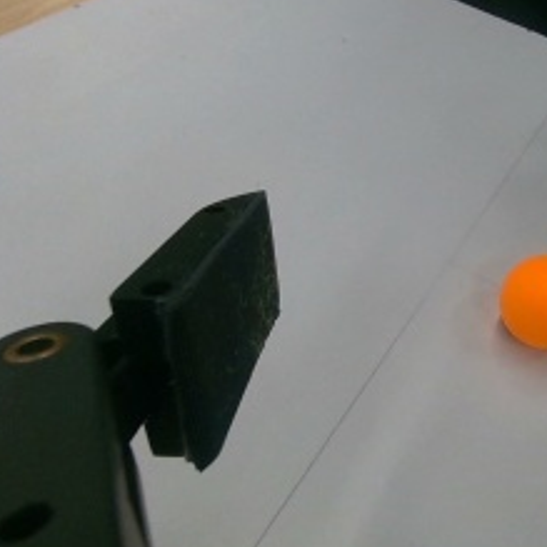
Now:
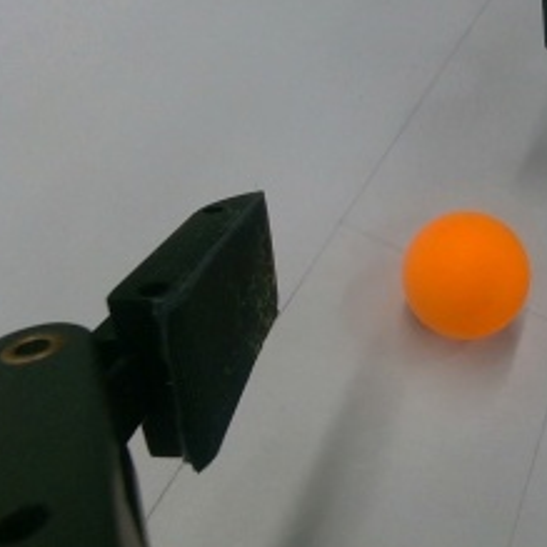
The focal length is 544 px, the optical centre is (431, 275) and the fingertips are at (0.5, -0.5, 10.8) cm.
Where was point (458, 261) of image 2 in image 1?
[543, 287]
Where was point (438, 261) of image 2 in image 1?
[526, 289]
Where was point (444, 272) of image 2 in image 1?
[533, 295]
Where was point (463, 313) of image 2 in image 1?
[543, 328]
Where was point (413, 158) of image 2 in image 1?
[503, 217]
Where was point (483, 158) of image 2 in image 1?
out of view
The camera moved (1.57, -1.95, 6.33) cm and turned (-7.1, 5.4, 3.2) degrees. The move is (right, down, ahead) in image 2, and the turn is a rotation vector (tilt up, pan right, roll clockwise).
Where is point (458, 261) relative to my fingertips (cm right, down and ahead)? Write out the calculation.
Same point in image 1: (543, 287)
Lens distortion: small
Without the rotation = (543, 287) rotated by (7.1, -5.4, -3.2) degrees = (489, 215)
Parallax in y = 215 - 261 = -46 px
Pixels from centre = 215 - 275 = -60 px
Depth = (focal length * move down - pixels from centre * move ahead) / parallax = (544 * (-1.95) - (-60) * 6.33) / (-46) = (-1060.8 - (-379.8)) / (-46) = -681 / (-46) = 14.8 cm
Right of the camera = (x - centre x) * depth / focal length = (458 - 431) * 14.8 / 544 = 0.7 cm
Down from the camera = (y - centre y) * depth / focal length = (261 - 275) * 14.8 / 544 = -0.4 cm
Offset = (right, down, depth) - fingertips = (0.7, -0.4, 14.8) - (0.5, -0.5, 10.8) = (0.2, 0.1, 4.0) cm
Between the fingers? no
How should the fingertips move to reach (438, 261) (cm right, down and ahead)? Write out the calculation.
Same point in image 1: (526, 289)
Lens distortion: small
Without the rotation = (526, 289) rotated by (7.1, -5.4, -3.2) degrees = (473, 218)
Parallax in y = 218 - 261 = -43 px
Pixels from centre = 218 - 275 = -57 px
Depth = (focal length * move down - pixels from centre * move ahead) / parallax = (544 * (-1.95) - (-57) * 6.33) / (-43) = (-1060.8 - (-360.81)) / (-43) = -699.99 / (-43) = 16.3 cm
Right of the camera = (x - centre x) * depth / focal length = (438 - 431) * 16.3 / 544 = 0.2 cm
Down from the camera = (y - centre y) * depth / focal length = (261 - 275) * 16.3 / 544 = -0.4 cm
Offset = (right, down, depth) - fingertips = (0.2, -0.4, 16.3) - (0.5, -0.5, 10.8) = (-0.3, 0.1, 5.5) cm
Between the fingers? no
